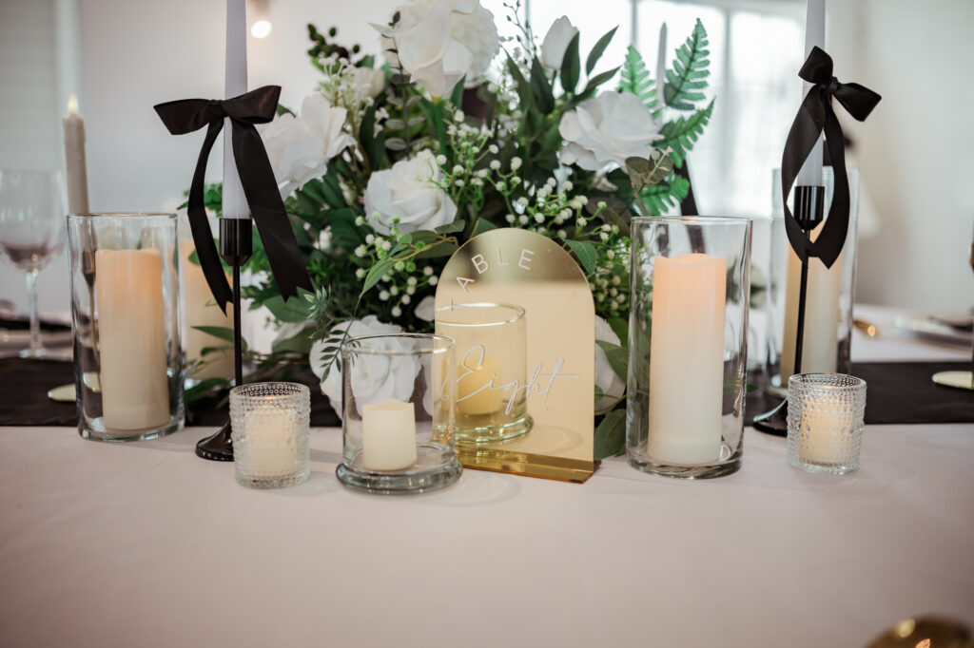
Distance (the spot at pixel 667,90, the black ribbon bow seen at 250,183): 47.5 cm
nearer the camera, the spot at pixel 386,197 or the white pillar candle seen at 688,359: The white pillar candle seen at 688,359
closer to camera (the black candle holder seen at 807,224 vs the spot at pixel 667,90): The black candle holder seen at 807,224
camera range gap the spot at pixel 598,185 over the black ribbon bow seen at 250,183: 25.0 cm
d(the white pillar candle seen at 688,359, the black candle holder seen at 807,224): 21.1 cm
the spot at pixel 328,552 z-depth: 72.0 cm
